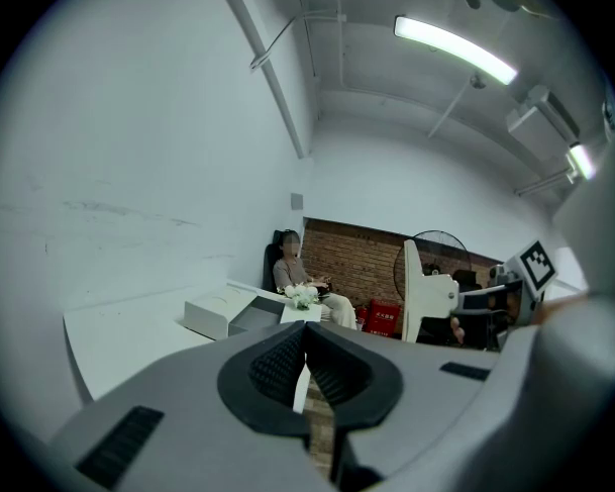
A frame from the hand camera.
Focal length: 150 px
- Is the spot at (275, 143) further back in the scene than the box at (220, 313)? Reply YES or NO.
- YES
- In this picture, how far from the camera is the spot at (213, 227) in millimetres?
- 717 mm
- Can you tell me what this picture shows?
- It's a wide-angle view past a dark gripper into a white-walled room, with a person seated near a table holding a box and white flowers, a large fan, and a robot arm with a black-and-white marker on the right.
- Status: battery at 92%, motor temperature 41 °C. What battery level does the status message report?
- The battery level is reported as 92%.
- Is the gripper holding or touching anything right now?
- No, the gripper doesn't appear to be holding or touching anything.
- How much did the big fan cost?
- I can't tell from the photo.
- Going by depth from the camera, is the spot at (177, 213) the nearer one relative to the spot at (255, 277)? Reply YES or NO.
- YES
